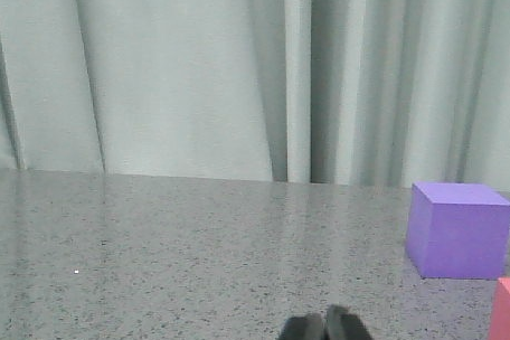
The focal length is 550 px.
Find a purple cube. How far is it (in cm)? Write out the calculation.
Location: (459, 220)
Opposite edges: (407, 228), (508, 232)
Span in the image = √((508 - 407)² + (232 - 228)²) = 101 px
True span ≈ 8.0 cm
Distance from the camera = focal length · true span / span in the image = 550 · 8.0 / 101 = 43.6 cm
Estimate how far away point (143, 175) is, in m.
0.651
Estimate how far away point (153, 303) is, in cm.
35.0
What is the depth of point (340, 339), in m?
0.105
